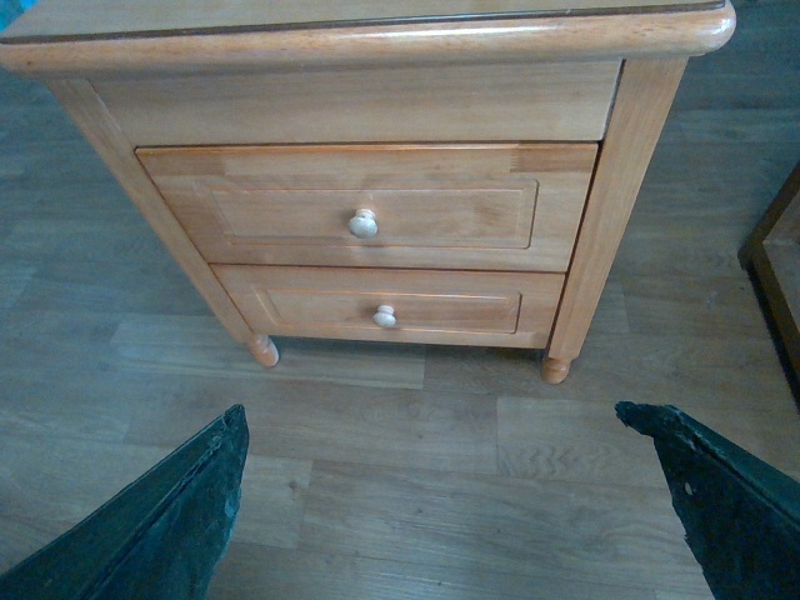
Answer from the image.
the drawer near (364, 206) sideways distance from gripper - left: 1.6 inches
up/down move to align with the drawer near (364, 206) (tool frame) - down: 2.7 inches
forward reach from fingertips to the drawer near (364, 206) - 13.1 inches
